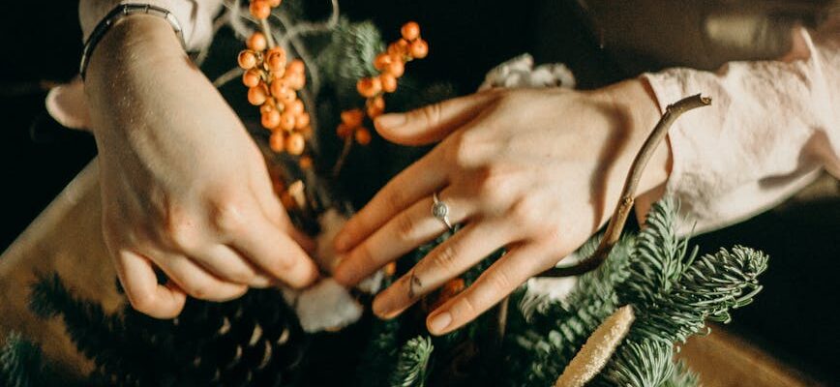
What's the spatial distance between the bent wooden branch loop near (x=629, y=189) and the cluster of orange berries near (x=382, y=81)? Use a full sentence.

The distance of the bent wooden branch loop near (x=629, y=189) from the cluster of orange berries near (x=382, y=81) is about 14.1 centimeters.

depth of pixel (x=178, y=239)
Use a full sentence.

The distance between the lens and pixel (x=178, y=239) is 32.3 centimeters.

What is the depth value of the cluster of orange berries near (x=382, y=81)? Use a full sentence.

From where the picture was taken, the cluster of orange berries near (x=382, y=81) is about 34.0 centimeters away.

